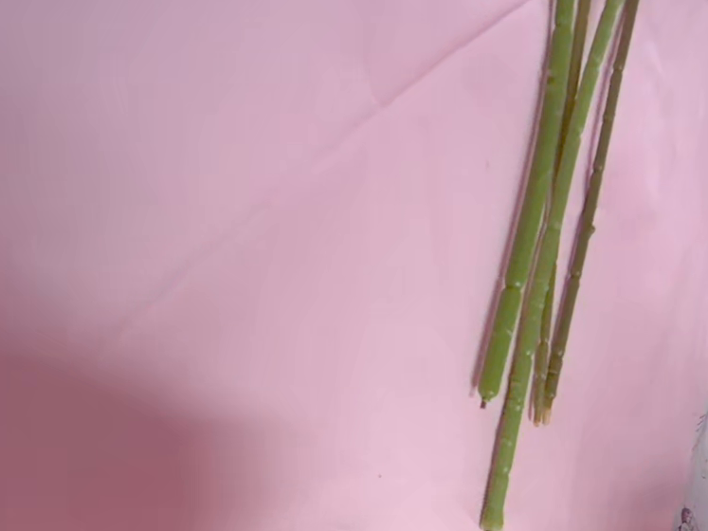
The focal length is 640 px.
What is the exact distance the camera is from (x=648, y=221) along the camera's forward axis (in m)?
0.266

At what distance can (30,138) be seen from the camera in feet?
0.305

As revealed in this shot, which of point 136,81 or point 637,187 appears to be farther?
point 637,187

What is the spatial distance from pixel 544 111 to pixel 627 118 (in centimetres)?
6.6

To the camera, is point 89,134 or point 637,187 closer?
point 89,134

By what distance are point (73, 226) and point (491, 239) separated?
112 millimetres

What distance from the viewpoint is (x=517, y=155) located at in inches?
7.36

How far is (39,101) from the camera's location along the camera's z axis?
9.4cm

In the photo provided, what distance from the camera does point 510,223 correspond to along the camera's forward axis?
18.5cm

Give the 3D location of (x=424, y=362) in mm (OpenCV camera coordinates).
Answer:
(18, 23, 156)

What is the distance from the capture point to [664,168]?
0.901 feet

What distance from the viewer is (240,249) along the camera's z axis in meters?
0.115

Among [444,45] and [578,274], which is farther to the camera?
[578,274]

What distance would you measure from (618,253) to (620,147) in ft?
0.123

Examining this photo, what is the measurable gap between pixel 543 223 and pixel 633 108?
0.267 feet

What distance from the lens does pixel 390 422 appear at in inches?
5.76

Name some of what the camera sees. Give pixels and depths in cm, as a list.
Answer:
- stems (546, 205): 19.7 cm
- pink wrapping paper (44, 205): 9.4 cm

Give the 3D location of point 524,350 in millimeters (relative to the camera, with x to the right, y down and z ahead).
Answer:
(53, 25, 192)
